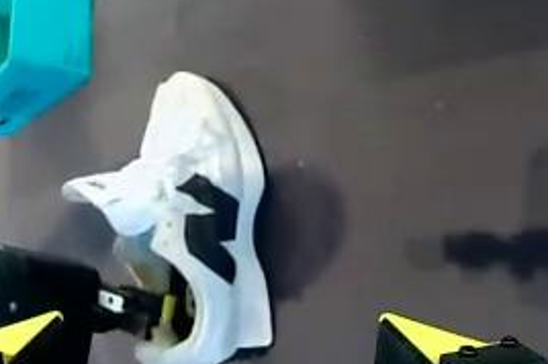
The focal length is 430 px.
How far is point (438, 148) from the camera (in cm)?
30.0
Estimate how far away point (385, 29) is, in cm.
33.1
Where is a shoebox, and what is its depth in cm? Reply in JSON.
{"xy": [27, 11], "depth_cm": 55.4}
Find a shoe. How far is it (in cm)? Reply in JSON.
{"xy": [187, 199], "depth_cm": 36.7}
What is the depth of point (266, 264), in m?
0.401
